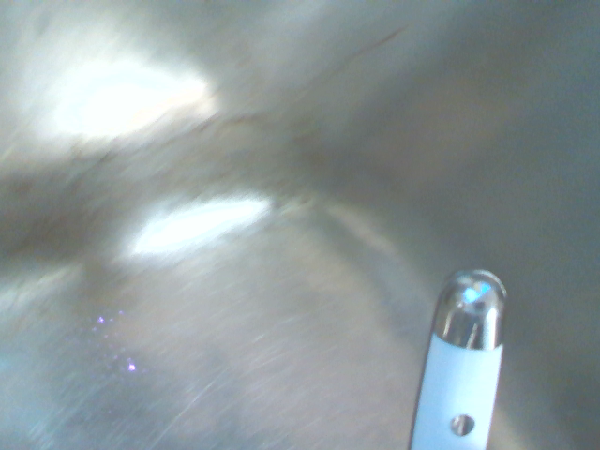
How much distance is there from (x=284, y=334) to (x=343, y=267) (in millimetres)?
37

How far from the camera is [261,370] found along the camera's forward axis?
21.6 cm

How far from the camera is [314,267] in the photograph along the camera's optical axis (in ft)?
0.762

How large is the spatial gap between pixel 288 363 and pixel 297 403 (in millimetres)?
15

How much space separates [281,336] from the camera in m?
0.222

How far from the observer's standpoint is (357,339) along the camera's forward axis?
0.230 m

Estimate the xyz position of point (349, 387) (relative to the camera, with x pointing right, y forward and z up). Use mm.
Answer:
(20, 224, -63)

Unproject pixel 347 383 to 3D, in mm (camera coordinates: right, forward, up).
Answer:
(19, 224, -62)

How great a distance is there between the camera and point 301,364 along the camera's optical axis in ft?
0.725

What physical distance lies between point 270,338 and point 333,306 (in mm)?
29

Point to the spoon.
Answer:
(461, 376)

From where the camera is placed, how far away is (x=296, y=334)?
0.224 meters

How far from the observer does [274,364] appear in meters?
0.218

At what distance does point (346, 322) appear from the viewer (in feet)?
0.755
